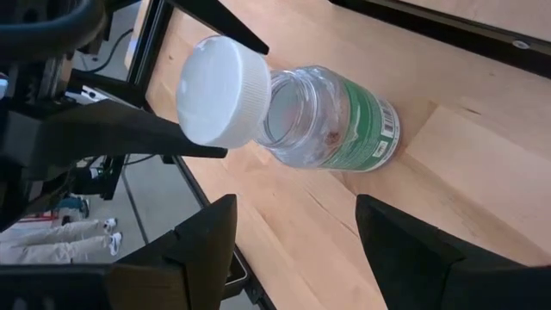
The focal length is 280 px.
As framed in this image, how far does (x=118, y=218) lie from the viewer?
2.888 meters

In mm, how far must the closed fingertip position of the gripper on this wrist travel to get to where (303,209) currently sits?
166

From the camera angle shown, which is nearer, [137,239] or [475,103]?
[475,103]

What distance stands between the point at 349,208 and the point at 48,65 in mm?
216

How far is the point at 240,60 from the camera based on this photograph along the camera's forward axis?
0.367 ft

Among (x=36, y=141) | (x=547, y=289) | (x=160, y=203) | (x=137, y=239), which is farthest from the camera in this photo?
(x=137, y=239)

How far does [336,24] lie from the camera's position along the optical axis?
10.19 inches

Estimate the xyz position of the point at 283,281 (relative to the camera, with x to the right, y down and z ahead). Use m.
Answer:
(0.011, 0.125, 0.281)

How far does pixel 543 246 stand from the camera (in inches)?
6.02

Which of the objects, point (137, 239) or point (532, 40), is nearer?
point (532, 40)

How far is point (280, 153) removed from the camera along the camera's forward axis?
150mm

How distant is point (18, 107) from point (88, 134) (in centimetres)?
2.6

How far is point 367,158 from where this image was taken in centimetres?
18.6

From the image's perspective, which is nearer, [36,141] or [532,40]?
[36,141]

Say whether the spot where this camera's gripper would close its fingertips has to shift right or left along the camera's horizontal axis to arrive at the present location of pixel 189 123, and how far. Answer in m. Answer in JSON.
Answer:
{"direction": "left", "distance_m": 0.048}

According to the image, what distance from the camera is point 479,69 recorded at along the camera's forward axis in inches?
7.05

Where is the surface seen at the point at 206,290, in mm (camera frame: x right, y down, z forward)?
(-17, 35, 72)

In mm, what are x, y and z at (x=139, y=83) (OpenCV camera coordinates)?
(-272, -150, 568)

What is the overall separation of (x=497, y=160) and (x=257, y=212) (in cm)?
22.1

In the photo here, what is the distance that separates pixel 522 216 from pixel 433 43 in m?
0.126

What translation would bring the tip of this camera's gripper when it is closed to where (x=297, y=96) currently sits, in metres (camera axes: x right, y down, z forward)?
(0.002, -0.048, 0.029)

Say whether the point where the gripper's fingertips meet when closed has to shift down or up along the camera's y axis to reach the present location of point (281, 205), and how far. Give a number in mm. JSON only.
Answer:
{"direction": "down", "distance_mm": 31}

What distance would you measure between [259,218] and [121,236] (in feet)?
9.805

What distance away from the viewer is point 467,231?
6.98 inches

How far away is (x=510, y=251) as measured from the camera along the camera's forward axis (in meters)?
0.162

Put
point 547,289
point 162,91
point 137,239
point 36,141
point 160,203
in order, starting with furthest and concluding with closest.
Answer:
point 137,239 > point 160,203 > point 162,91 > point 36,141 > point 547,289

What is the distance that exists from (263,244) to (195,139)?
21.1cm
